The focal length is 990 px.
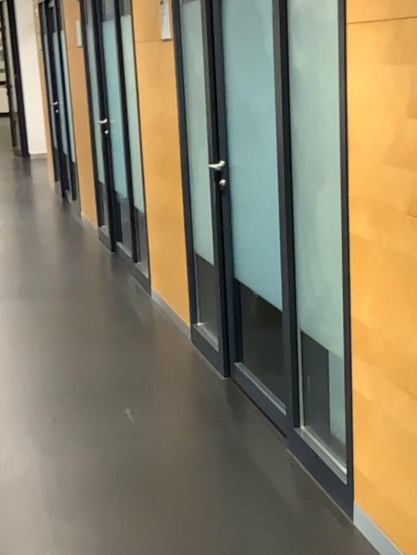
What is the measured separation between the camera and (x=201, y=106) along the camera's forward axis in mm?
4846

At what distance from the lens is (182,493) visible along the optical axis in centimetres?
347

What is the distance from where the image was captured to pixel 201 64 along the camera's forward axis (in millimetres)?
4821

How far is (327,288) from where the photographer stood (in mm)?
3363

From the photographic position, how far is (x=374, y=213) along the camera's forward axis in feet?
9.14

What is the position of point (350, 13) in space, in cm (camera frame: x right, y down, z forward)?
(38, -70, 262)

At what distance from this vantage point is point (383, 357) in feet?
9.31

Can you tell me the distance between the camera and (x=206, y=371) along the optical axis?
473cm

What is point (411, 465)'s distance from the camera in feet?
8.97

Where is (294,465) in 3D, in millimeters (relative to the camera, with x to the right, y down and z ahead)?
(316, 686, 3608)

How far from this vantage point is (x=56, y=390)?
453 centimetres

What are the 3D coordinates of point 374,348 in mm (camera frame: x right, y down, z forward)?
(484, 208, 2873)
